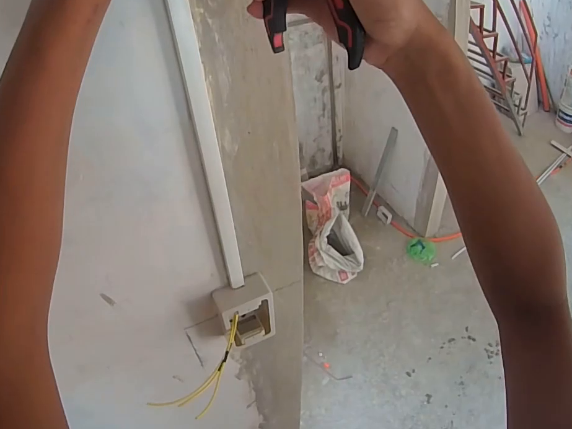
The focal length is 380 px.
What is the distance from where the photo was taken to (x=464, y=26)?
1671 mm

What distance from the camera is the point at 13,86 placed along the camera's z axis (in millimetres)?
142

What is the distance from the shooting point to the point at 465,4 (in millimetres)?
1596

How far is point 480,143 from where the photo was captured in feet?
0.729

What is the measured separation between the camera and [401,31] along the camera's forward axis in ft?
0.593

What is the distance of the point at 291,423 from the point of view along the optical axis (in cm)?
108.8

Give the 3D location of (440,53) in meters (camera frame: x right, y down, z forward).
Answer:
(0.092, -0.087, 0.191)

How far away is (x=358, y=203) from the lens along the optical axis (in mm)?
2928

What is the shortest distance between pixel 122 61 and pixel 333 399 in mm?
1958

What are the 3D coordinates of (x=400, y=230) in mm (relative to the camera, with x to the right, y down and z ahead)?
(853, 122, 2740)

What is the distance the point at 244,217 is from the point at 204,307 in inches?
6.30

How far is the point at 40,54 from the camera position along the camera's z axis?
0.450 ft

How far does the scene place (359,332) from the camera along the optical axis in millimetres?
2106

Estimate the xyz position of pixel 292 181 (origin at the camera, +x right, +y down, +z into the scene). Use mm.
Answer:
(8, -41, 478)
